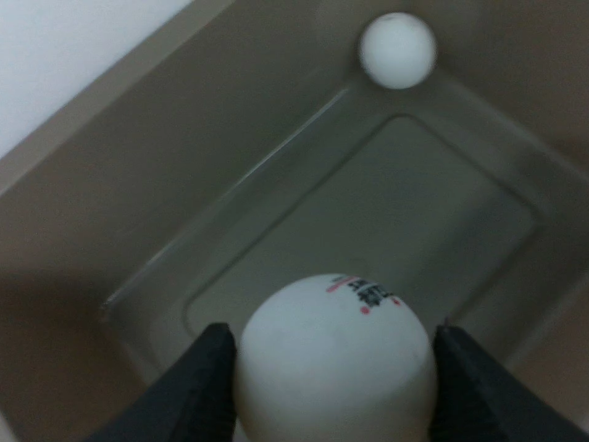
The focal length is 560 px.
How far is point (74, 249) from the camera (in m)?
0.271
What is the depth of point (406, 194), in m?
0.300
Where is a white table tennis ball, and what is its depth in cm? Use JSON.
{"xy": [337, 380], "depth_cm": 9.4}
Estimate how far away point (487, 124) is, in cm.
30.9
